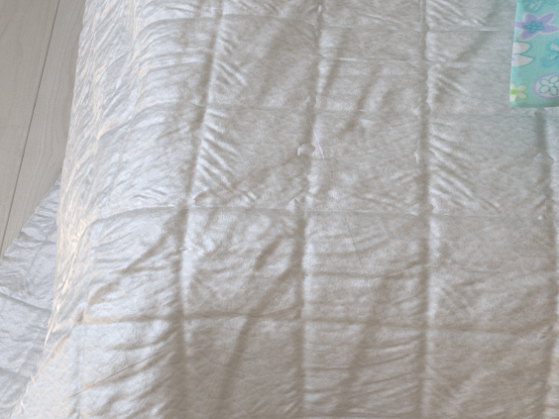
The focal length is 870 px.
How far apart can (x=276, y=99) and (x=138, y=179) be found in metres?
0.12

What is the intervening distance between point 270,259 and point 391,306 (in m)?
0.08

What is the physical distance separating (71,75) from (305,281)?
32.4 inches

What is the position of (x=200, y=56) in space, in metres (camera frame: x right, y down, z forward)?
(-0.06, -0.12, 0.66)

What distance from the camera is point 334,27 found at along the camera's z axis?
674 millimetres

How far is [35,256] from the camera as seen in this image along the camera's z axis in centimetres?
115

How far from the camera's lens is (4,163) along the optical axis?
1.24 meters

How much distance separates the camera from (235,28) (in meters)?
0.66

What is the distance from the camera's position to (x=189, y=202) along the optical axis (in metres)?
0.62

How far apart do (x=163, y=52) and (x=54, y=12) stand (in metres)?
0.77

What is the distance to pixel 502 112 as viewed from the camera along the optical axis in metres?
0.63

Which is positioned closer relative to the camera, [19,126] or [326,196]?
[326,196]

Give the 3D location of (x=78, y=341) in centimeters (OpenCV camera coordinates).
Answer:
(-14, 9, 63)

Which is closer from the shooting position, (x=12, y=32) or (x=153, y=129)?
(x=153, y=129)

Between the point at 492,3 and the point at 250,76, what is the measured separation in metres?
0.20

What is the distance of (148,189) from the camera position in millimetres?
626

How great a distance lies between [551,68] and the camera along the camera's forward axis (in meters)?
0.56

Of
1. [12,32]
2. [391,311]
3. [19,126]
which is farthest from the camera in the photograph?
[12,32]

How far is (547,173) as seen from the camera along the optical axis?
1.96 feet

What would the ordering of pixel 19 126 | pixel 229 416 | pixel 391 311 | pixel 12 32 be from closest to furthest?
pixel 391 311, pixel 229 416, pixel 19 126, pixel 12 32

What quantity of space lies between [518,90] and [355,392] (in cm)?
23

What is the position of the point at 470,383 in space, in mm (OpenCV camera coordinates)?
(128, 115, 615)

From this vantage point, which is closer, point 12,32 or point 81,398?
point 81,398
